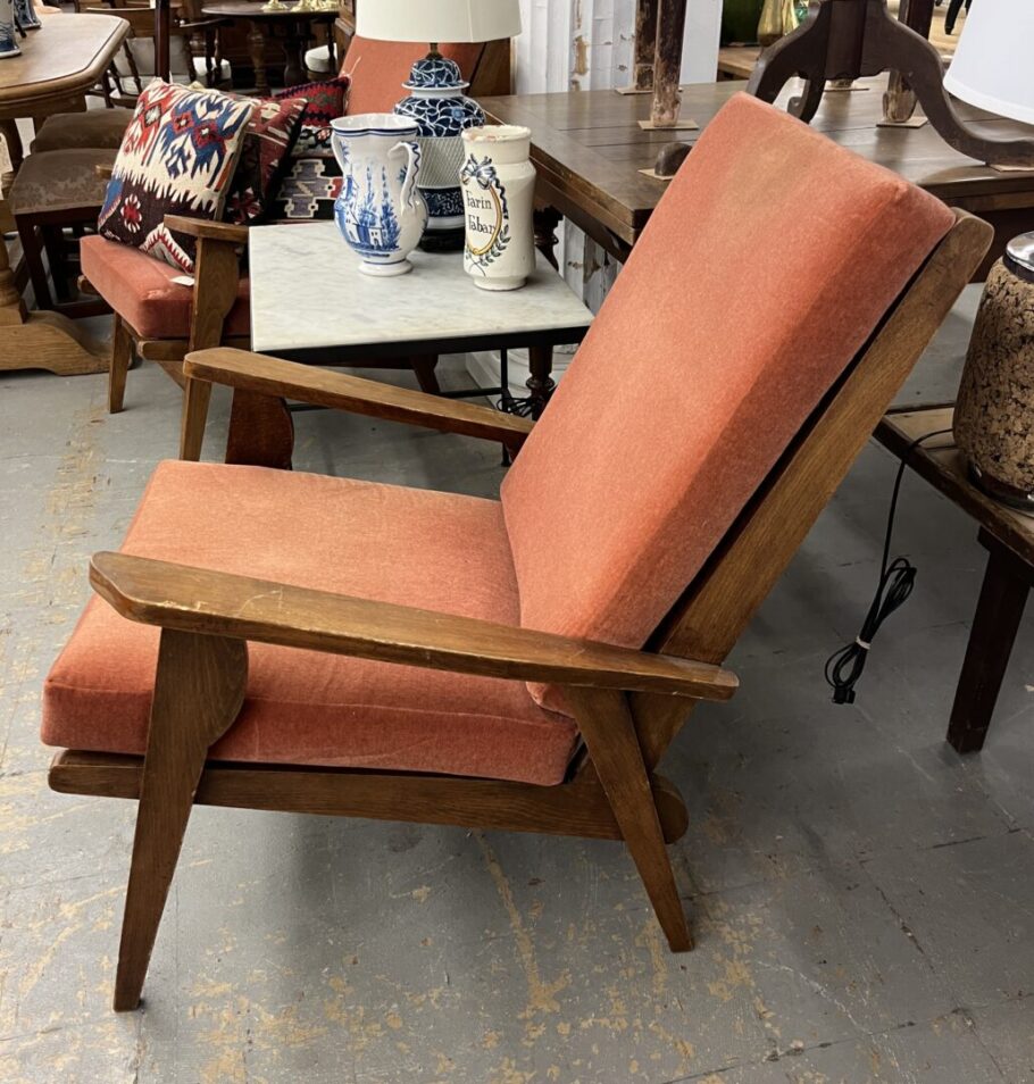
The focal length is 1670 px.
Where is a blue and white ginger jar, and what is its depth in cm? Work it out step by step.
Pixel: (441, 134)
Edges: (436, 55), (445, 230)
Apparent span = √((445 − 436)² + (230 − 55)²) = 175 px
Real span ≈ 27.9 cm
Depth = focal length × real span ÷ apparent span = 1670 × 27.9 ÷ 175 = 266.2 cm
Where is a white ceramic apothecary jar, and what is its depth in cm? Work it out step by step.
Pixel: (498, 206)
Edges: (497, 125), (500, 289)
Apparent span = √((500 − 497)² + (289 − 125)²) = 164 px
Real span ≈ 24.1 cm
Depth = focal length × real span ÷ apparent span = 1670 × 24.1 ÷ 164 = 245.4 cm
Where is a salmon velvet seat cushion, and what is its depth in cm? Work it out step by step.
Pixel: (302, 680)
Edges: (93, 602), (570, 720)
Apparent span = √((570 − 93)² + (720 − 602)²) = 491 px
Real span ≈ 56.4 cm
Depth = focal length × real span ÷ apparent span = 1670 × 56.4 ÷ 491 = 191.8 cm
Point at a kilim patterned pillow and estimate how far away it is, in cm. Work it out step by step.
Pixel: (174, 168)
Edges: (135, 246), (210, 91)
Apparent span = √((210 − 135)² + (246 − 91)²) = 172 px
Real span ≈ 31.1 cm
Depth = focal length × real span ÷ apparent span = 1670 × 31.1 ÷ 172 = 302.0 cm
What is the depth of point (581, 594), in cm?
187.6
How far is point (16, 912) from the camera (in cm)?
212.2
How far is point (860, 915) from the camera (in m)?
2.14
